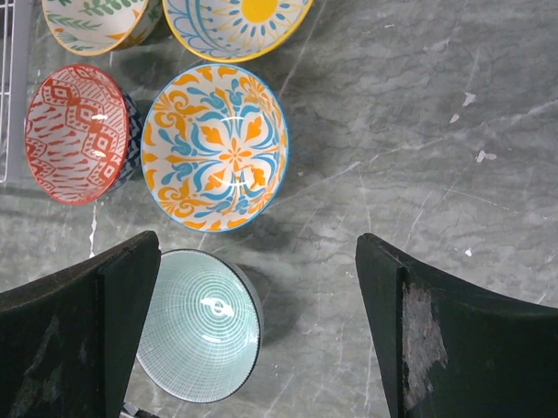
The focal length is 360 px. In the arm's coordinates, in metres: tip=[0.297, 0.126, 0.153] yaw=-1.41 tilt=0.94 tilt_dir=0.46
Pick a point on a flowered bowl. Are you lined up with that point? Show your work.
Flowered bowl: at (215, 141)
Where the gripper would land if lowered straight down: (334, 216)
Error right in the image ≈ -0.100 m
Error up in the image ≈ 0.061 m
Image right, in the arm's axes = (cos(yaw), sin(yaw)) = (cos(-1.41), sin(-1.41)) = (0.160, -0.987)
Image up, in the arm's axes = (-sin(yaw), cos(yaw)) = (0.987, 0.160)
Move = error right × image right + error up × image up = -0.100 × (0.160, -0.987) + 0.061 × (0.987, 0.160) = (0.044, 0.108) m
Target = tip + move = (0.297, 0.126) + (0.044, 0.108) = (0.341, 0.234) m
Length of the move = √(0.044² + 0.108²) = 0.117 m
Lined up (within 0.02 m)? 0.117 ≥ 0.02, so no
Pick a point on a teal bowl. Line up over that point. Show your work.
Teal bowl: at (201, 337)
Where the gripper would land if lowered straight down: (334, 216)
Error right in the image ≈ -0.108 m
Error up in the image ≈ -0.106 m
Image right, in the arm's axes = (cos(yaw), sin(yaw)) = (cos(-1.41), sin(-1.41)) = (0.160, -0.987)
Image up, in the arm's axes = (-sin(yaw), cos(yaw)) = (0.987, 0.160)
Move = error right × image right + error up × image up = -0.108 × (0.160, -0.987) + (-0.106) × (0.987, 0.160) = (-0.122, 0.090) m
Target = tip + move = (0.297, 0.126) + (-0.122, 0.090) = (0.175, 0.216) m
Length of the move = √((-0.122)² + 0.090²) = 0.152 m
Lined up before moving (within 0.02 m)? 0.152 ≥ 0.02, so no
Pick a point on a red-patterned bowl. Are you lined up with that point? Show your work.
Red-patterned bowl: at (83, 129)
Where the gripper would land if lowered straight down: (334, 216)
Error right in the image ≈ -0.241 m
Error up in the image ≈ 0.079 m
Image right, in the arm's axes = (cos(yaw), sin(yaw)) = (cos(-1.41), sin(-1.41)) = (0.160, -0.987)
Image up, in the arm's axes = (-sin(yaw), cos(yaw)) = (0.987, 0.160)
Move = error right × image right + error up × image up = -0.241 × (0.160, -0.987) + 0.079 × (0.987, 0.160) = (0.039, 0.251) m
Target = tip + move = (0.297, 0.126) + (0.039, 0.251) = (0.336, 0.377) m
Length of the move = √(0.039² + 0.251²) = 0.254 m
Lined up (within 0.02 m)? 0.254 ≥ 0.02, so no
